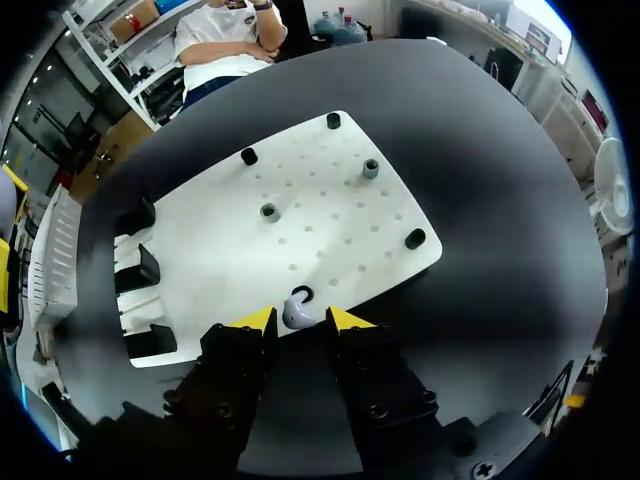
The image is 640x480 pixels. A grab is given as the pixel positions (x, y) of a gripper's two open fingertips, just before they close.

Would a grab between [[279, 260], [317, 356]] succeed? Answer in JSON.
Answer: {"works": true}

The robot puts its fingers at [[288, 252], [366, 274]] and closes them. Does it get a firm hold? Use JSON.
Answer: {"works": false, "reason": "misses"}

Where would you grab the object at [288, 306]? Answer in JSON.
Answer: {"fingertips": [[272, 314], [333, 296]]}

